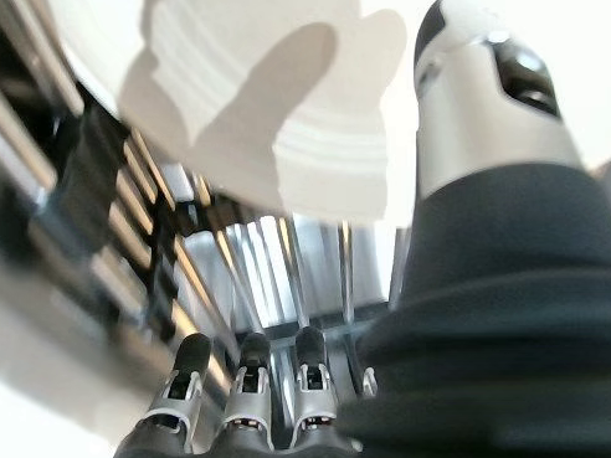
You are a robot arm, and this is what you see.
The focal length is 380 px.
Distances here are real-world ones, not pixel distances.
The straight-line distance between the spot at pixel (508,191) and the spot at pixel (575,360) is 0.022 metres.
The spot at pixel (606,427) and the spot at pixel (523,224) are 0.024 metres apart.
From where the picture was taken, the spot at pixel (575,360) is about 0.044 metres away.
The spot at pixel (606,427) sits 0.041 metres from the camera.
